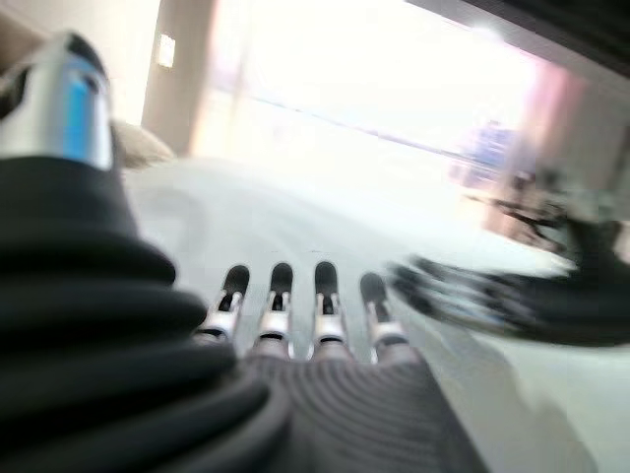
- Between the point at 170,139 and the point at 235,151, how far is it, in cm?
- about 64.7 cm
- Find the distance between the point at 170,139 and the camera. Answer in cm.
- about 296.6 cm
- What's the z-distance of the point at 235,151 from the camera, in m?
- about 3.037 m
